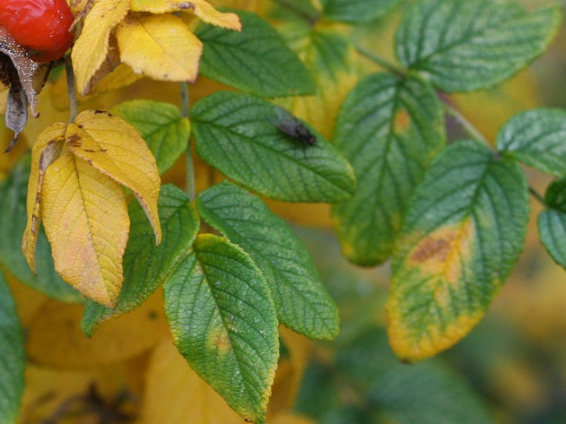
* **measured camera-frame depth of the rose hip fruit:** 17.6 centimeters
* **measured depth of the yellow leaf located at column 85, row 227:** 17.5 centimeters
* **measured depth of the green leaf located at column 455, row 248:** 20.0 centimeters
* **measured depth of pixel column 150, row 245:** 18.9 centimeters
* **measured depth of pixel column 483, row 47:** 22.4 centimeters
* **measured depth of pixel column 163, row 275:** 18.3 centimeters
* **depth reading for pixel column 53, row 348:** 22.7 centimeters
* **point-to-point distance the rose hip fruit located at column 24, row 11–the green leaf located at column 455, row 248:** 8.8 centimeters
